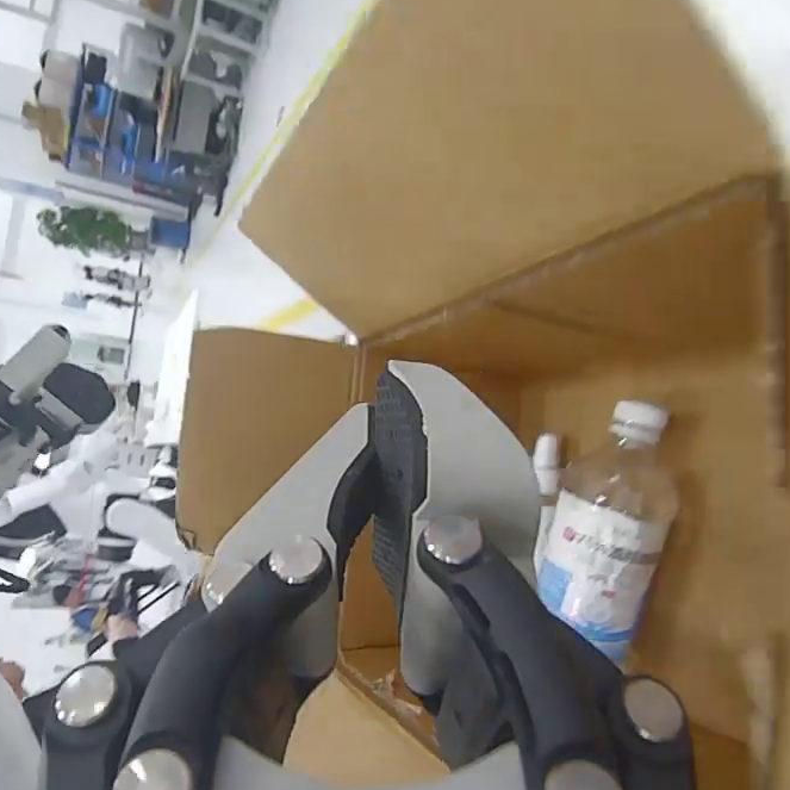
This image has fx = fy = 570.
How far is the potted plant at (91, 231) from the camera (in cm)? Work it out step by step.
Physical span ≈ 108.4 cm
Endpoints: (38, 231), (144, 231)
Span in pixels = 144 - 38 = 106 px
Distance from the camera = focal length × physical span / span in pixels = 570 × 108.4 / 106 = 582.9 cm
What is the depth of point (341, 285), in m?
0.373
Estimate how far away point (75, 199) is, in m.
5.531
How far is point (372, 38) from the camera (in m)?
0.214
